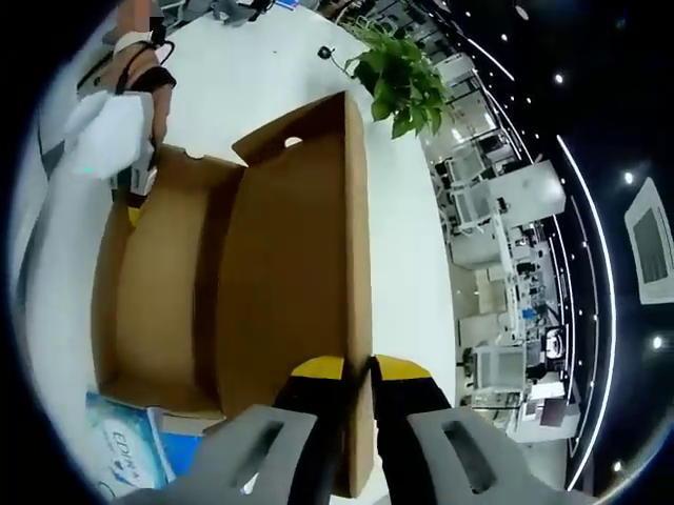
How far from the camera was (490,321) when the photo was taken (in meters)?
2.321

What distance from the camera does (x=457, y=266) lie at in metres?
2.634

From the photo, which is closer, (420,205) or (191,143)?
(191,143)

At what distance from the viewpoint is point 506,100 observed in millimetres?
3573

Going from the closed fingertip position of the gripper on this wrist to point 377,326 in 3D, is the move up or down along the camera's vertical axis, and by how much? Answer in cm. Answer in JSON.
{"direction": "down", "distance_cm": 8.8}

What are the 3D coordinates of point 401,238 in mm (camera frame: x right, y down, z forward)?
(126, -44, 557)

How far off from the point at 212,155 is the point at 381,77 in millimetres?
411

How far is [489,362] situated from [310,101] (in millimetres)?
2309

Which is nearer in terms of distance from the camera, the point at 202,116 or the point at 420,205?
the point at 202,116

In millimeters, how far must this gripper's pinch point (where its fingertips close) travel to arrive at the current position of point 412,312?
413

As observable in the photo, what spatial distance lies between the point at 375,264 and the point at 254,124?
0.394 m

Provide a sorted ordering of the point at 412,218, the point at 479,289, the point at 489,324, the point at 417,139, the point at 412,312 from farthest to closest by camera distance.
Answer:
the point at 479,289
the point at 489,324
the point at 417,139
the point at 412,218
the point at 412,312

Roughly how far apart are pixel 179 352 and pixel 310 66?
0.830 meters

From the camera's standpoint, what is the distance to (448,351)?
576 mm

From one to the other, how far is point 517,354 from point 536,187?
321.3 cm

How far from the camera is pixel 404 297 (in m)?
0.507

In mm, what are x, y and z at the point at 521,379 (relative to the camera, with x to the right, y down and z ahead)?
(1536, 1125, 1327)

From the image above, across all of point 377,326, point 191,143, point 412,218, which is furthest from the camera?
point 412,218

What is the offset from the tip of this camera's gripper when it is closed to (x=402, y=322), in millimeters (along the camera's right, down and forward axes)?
(104, 98, 354)

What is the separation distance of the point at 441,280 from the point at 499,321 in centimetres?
231.8

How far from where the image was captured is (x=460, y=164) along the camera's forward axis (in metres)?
2.616

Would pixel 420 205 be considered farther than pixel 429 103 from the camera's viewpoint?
Yes

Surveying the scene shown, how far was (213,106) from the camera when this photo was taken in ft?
1.005

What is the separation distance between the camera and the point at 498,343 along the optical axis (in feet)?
5.226

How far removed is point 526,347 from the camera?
1.384 metres

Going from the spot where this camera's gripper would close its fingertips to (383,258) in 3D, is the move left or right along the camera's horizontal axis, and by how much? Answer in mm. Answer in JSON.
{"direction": "right", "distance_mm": 59}

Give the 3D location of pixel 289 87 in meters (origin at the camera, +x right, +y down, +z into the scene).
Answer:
(-0.168, -0.446, 0.448)
